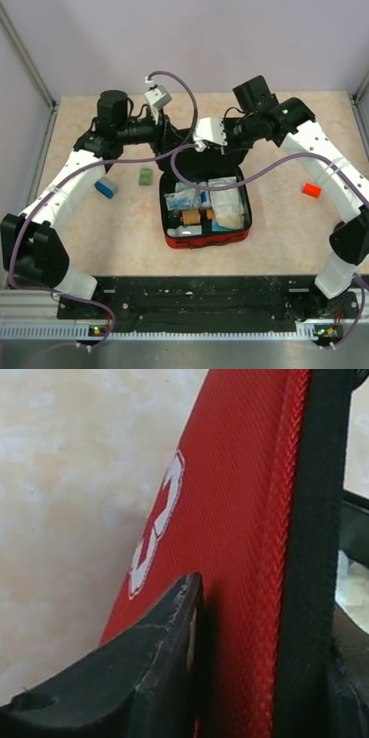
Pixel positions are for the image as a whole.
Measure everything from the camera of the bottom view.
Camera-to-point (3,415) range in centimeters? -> 45.6 centimeters
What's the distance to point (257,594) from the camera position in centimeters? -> 10.7 centimeters
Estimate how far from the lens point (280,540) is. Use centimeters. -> 10.6 centimeters
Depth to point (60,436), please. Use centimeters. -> 45.7 centimeters
